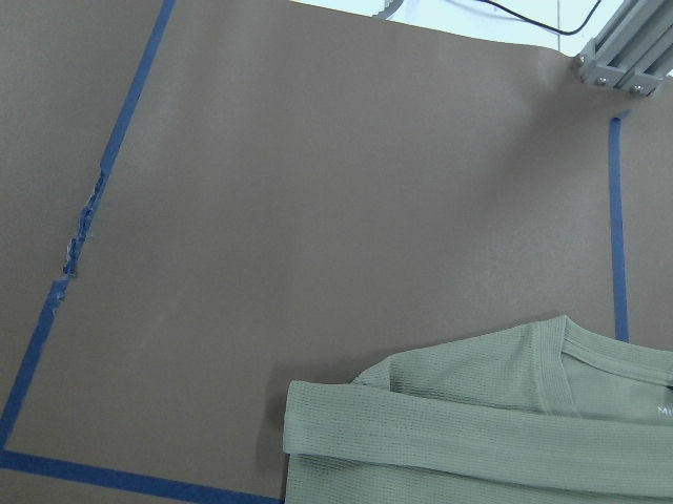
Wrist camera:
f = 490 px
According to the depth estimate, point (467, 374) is 0.33 metres from the camera.
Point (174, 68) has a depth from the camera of 0.40 metres.
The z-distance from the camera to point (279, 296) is 0.34 metres.
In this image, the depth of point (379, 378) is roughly 0.33 metres.
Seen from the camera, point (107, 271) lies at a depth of 0.34 metres.
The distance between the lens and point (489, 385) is 0.33 metres.
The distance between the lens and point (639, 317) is 0.36 metres.
